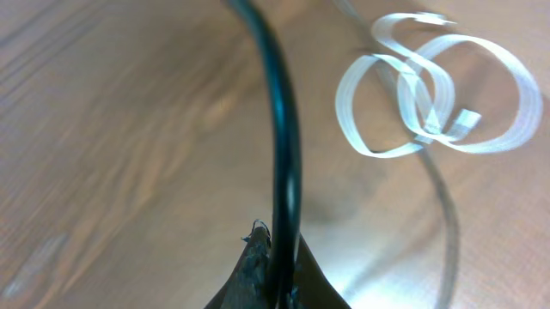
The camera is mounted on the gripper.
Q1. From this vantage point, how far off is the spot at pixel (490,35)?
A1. 29.6 cm

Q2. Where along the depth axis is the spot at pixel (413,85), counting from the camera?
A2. 30.0 cm

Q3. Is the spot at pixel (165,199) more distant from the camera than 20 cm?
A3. yes

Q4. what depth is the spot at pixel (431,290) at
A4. 27.8 cm

